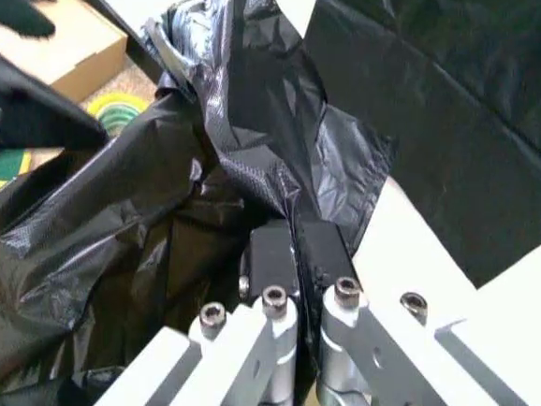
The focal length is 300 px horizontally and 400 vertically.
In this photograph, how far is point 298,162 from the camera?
0.475ft

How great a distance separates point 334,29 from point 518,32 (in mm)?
168

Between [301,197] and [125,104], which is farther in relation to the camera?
[125,104]

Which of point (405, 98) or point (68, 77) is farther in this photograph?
point (68, 77)

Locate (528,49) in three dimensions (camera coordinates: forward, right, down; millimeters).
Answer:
(283, 228, -102)

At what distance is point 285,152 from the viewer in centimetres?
14.4

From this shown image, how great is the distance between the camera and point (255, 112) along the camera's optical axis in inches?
5.76

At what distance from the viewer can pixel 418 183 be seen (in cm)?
39.3

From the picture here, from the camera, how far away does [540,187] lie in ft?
1.029

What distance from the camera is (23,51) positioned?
0.541 metres

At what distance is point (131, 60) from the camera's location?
0.650 metres

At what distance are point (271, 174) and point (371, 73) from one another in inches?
11.18

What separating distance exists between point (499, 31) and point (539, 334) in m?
0.309

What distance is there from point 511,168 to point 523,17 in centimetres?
10.9

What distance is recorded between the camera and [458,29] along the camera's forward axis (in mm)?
307

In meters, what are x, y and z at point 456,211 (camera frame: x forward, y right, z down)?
(0.375, 0.222, 0.008)

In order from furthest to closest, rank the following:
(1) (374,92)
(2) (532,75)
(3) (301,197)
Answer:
(1) (374,92)
(2) (532,75)
(3) (301,197)
